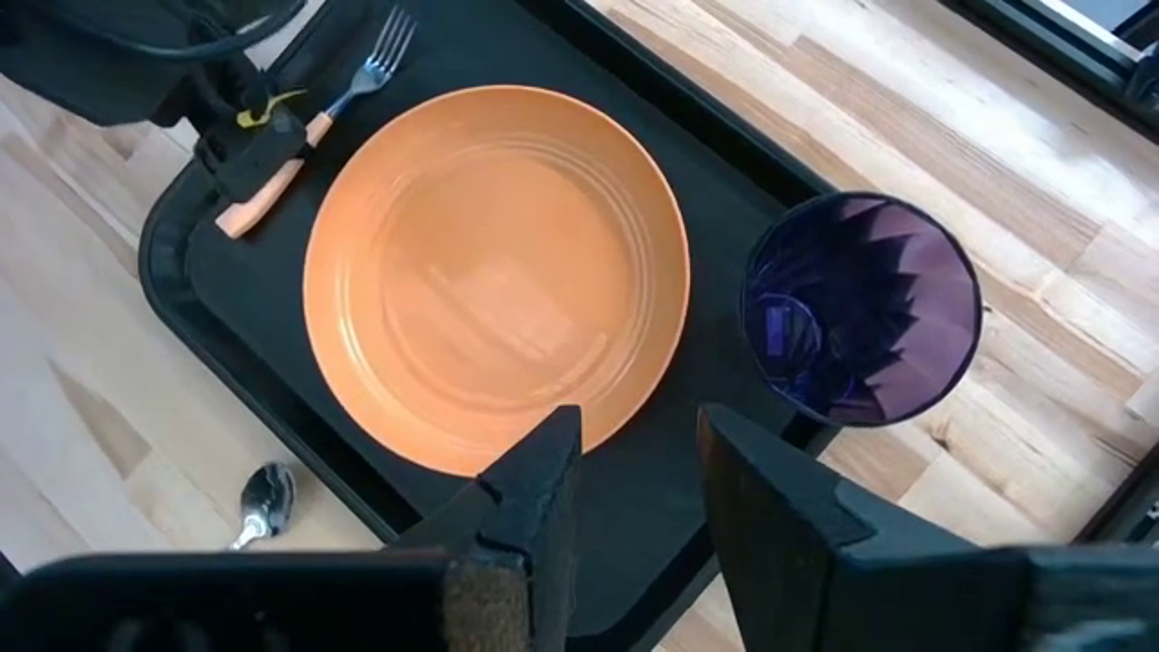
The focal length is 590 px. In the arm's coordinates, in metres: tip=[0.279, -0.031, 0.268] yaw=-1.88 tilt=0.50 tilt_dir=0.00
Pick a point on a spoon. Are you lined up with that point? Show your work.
Spoon: at (267, 495)
Where the gripper would land: (676, 403)
Error right in the image ≈ -0.273 m
Error up in the image ≈ -0.065 m
Image right, in the arm's axes = (cos(yaw), sin(yaw)) = (cos(-1.88), sin(-1.88)) = (-0.304, -0.953)
Image up, in the arm's axes = (-sin(yaw), cos(yaw)) = (0.953, -0.304)
Move = error right · image right + error up · image up = -0.273 · (-0.304, -0.953) + (-0.065) · (0.953, -0.304) = (0.021, 0.280) m
New position = tip + move = (0.279, -0.031) + (0.021, 0.280) = (0.300, 0.249) m
Distance to move = √(0.021² + 0.280²) = 0.281 m
Lined up (within 0.02 m)? 0.281 ≥ 0.02, so no
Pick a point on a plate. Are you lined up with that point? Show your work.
Plate: at (497, 283)
Where the gripper would land: (676, 403)
Error right in the image ≈ -0.120 m
Error up in the image ≈ 0.079 m
Image right, in the arm's axes = (cos(yaw), sin(yaw)) = (cos(-1.88), sin(-1.88)) = (-0.304, -0.953)
Image up, in the arm's axes = (-sin(yaw), cos(yaw)) = (0.953, -0.304)
Move = error right · image right + error up · image up = -0.120 · (-0.304, -0.953) + 0.079 · (0.953, -0.304) = (0.112, 0.090) m
New position = tip + move = (0.279, -0.031) + (0.112, 0.090) = (0.391, 0.059) m
Distance to move = √(0.112² + 0.090²) = 0.144 m
Lined up (within 0.02 m)? 0.144 ≥ 0.02, so no
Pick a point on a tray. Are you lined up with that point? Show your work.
Tray: at (223, 283)
Where the gripper would land: (676, 403)
Error right in the image ≈ -0.327 m
Error up in the image ≈ 0.083 m
Image right, in the arm's axes = (cos(yaw), sin(yaw)) = (cos(-1.88), sin(-1.88)) = (-0.304, -0.953)
Image up, in the arm's axes = (-sin(yaw), cos(yaw)) = (0.953, -0.304)
Move = error right · image right + error up · image up = -0.327 · (-0.304, -0.953) + 0.083 · (0.953, -0.304) = (0.179, 0.286) m
New position = tip + move = (0.279, -0.031) + (0.179, 0.286) = (0.458, 0.255) m
Distance to move = √(0.179² + 0.286²) = 0.337 m
Lined up (within 0.02 m)? 0.337 ≥ 0.02, so no
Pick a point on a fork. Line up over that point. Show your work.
Fork: at (395, 28)
Where the gripper would land: (676, 403)
Error right in the image ≈ -0.201 m
Error up in the image ≈ 0.272 m
Image right, in the arm's axes = (cos(yaw), sin(yaw)) = (cos(-1.88), sin(-1.88)) = (-0.304, -0.953)
Image up, in the arm's axes = (-sin(yaw), cos(yaw)) = (0.953, -0.304)
Move = error right · image right + error up · image up = -0.201 · (-0.304, -0.953) + 0.272 · (0.953, -0.304) = (0.320, 0.109) m
New position = tip + move = (0.279, -0.031) + (0.320, 0.109) = (0.599, 0.078) m
Distance to move = √(0.320² + 0.109²) = 0.338 m
Lined up before the move (within 0.02 m)? 0.338 ≥ 0.02, so no
